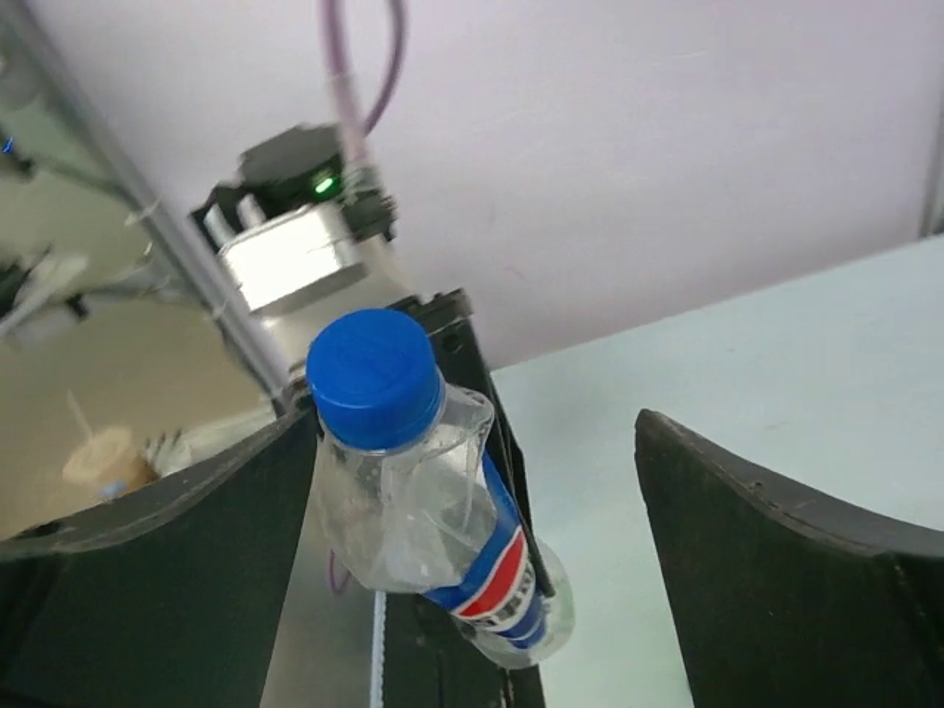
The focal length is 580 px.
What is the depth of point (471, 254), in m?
0.820
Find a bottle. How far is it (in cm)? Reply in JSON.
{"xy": [418, 515], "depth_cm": 15.9}
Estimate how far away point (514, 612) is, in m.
0.222
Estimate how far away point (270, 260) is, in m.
0.193
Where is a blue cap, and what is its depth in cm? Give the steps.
Position in the image: (375, 382)
Endpoints: (352, 312), (397, 447)
Apparent size = √((397 − 352)² + (447 − 312)²) = 142 px
Physical size ≈ 3.4 cm
Depth = focal length × physical size / apparent size = 580 × 3.4 / 142 = 13.9 cm
